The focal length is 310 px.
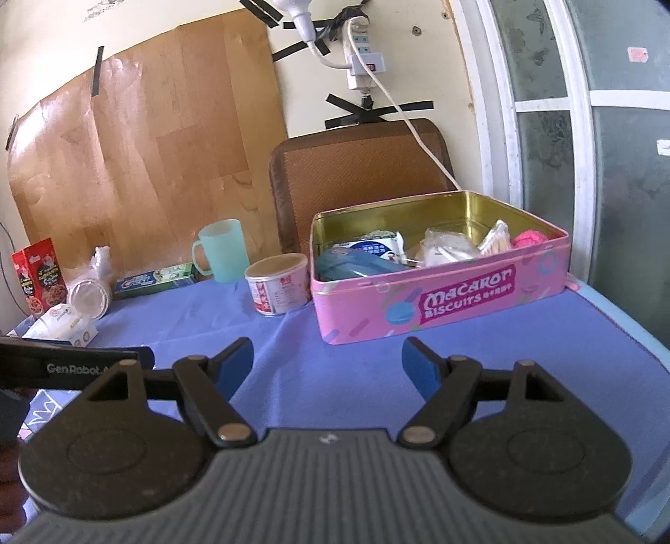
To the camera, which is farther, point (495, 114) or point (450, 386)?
point (495, 114)

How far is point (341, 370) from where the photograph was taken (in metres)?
0.272

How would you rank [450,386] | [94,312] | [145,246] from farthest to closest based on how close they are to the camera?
[145,246], [94,312], [450,386]

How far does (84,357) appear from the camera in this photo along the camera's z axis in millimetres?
123

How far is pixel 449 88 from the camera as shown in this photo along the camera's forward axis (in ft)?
1.831

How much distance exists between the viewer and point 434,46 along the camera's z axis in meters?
0.521

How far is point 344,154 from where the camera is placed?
56.6 centimetres

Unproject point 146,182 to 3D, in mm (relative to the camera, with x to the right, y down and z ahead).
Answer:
(-380, -183, 570)

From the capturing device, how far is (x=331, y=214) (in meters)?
0.566

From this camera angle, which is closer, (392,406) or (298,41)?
(392,406)

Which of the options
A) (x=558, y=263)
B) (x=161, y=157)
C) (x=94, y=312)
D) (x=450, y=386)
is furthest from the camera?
(x=161, y=157)

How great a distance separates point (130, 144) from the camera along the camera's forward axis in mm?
533

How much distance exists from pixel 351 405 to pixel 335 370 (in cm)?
4.6

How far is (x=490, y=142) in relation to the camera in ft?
1.862

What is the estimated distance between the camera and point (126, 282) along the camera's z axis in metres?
0.584

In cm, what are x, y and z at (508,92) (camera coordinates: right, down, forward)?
(37.8, -36.3, 48.8)

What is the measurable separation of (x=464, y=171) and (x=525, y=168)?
0.145 metres

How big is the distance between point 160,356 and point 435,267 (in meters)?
0.332

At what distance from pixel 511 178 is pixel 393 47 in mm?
380

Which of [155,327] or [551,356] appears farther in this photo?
[155,327]

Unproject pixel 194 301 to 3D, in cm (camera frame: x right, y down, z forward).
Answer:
(-22.1, 5.5, 49.1)

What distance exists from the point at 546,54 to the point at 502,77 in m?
0.144

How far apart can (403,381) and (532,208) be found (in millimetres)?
532
